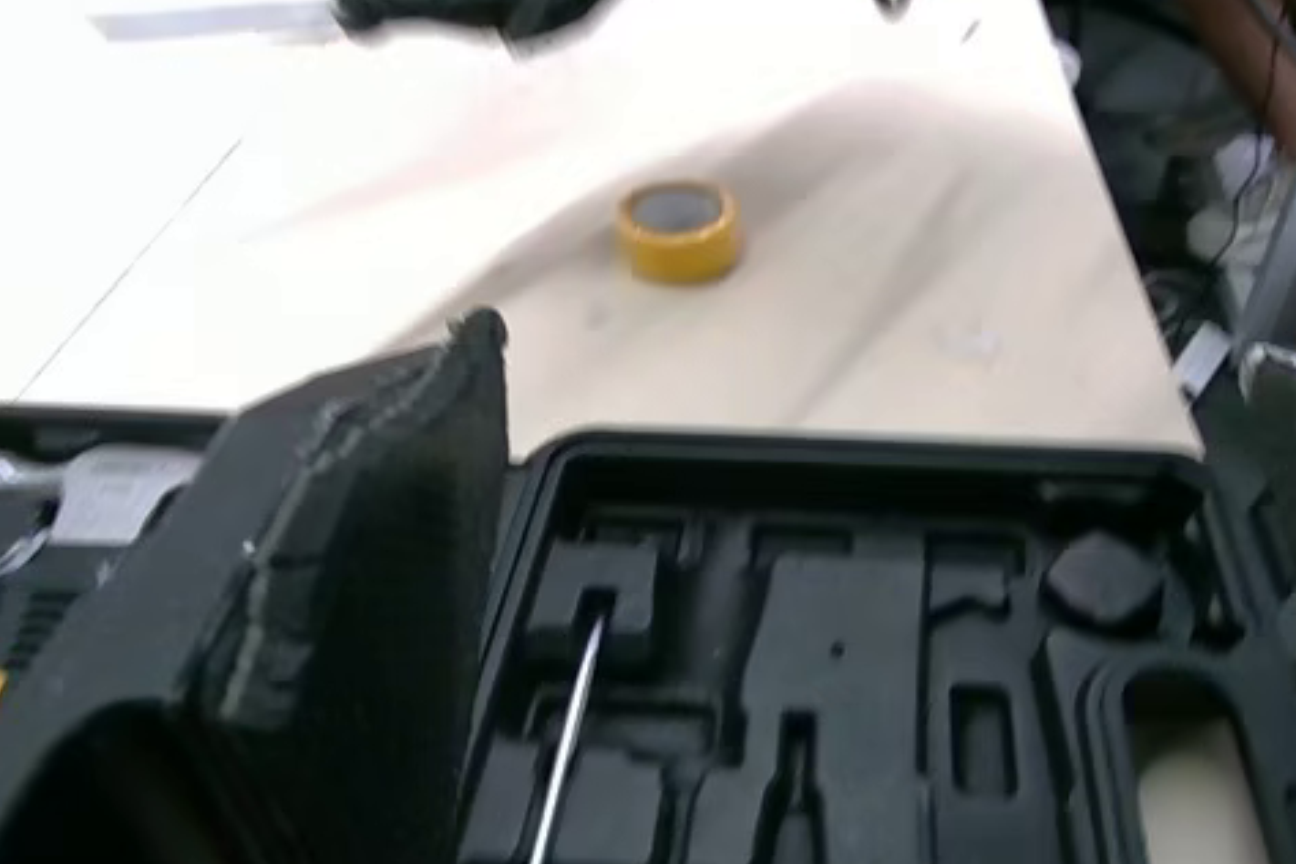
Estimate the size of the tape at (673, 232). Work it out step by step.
Actual span ≈ 4.5 cm
Opposite edges: (616, 232), (739, 232)
Span in the image = 739 - 616 = 123 px
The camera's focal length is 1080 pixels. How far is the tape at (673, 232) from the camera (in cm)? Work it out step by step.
Depth = focal length * actual span / span in the image = 1080 * 4.5 / 123 = 39.5 cm
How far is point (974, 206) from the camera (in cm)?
43.7
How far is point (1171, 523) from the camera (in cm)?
28.0
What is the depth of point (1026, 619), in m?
0.270
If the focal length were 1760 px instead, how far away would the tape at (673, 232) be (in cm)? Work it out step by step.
Depth = focal length * actual span / span in the image = 1760 * 4.5 / 123 = 64.4 cm
